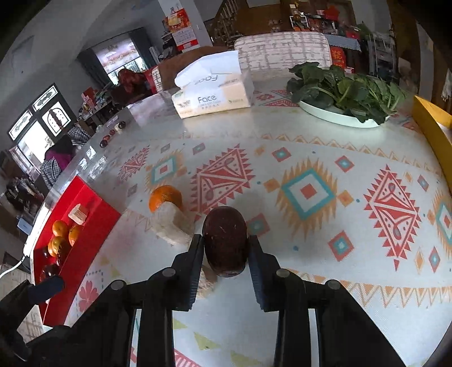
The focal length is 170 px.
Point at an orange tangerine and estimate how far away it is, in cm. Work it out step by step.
Pixel: (165, 197)
Edges: (149, 199), (182, 196)
Size in the image = sqrt((182 - 149)^2 + (199 - 196)^2) = 33 px
Actual size: about 3.2 cm
Distance = focal length * actual size / size in the image = 170 * 3.2 / 33 = 16.5 cm
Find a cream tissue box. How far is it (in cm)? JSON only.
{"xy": [212, 97], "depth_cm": 26.1}
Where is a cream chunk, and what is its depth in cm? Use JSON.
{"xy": [173, 227], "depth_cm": 13.0}
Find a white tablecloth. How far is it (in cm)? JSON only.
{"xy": [245, 315], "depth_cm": 9.9}
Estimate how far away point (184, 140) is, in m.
0.26
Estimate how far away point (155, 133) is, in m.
0.33
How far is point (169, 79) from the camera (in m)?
0.74
